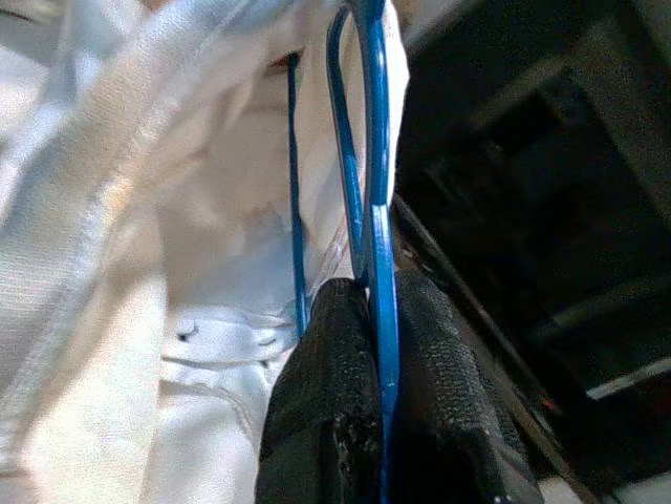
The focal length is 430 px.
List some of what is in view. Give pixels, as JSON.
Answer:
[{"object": "blue hanger", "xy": [371, 156]}]

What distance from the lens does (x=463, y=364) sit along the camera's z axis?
0.063 meters

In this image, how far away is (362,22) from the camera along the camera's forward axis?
74mm

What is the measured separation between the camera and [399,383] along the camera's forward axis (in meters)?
0.064

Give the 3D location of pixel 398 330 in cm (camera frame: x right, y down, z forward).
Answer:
(1.1, 1.4, 7.0)

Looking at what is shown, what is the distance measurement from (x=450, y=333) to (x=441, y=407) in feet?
0.046

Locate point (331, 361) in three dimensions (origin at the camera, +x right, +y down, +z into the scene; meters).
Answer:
(0.000, 0.017, 0.062)

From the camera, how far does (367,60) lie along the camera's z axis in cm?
7.4

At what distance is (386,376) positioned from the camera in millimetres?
65

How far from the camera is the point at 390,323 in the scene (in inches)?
2.74

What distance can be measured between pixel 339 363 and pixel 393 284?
18 mm

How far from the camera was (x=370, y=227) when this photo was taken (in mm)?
77

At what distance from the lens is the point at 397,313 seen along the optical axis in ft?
0.237
